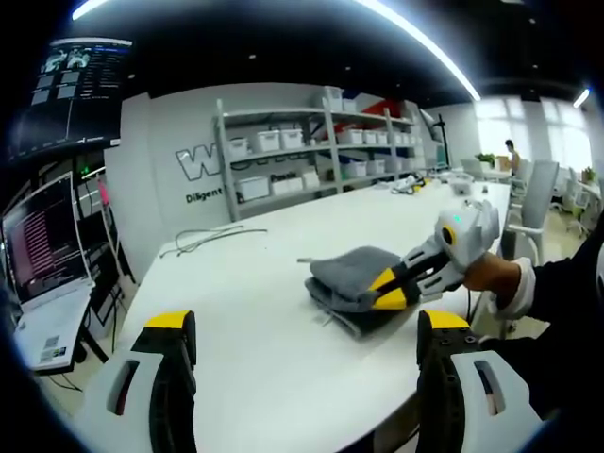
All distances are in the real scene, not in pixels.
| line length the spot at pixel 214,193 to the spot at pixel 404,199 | 2749 mm |
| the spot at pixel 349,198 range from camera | 1310 mm |
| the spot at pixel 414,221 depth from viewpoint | 696 mm |
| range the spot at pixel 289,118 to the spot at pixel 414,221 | 3081 mm |
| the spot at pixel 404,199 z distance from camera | 1073 mm |
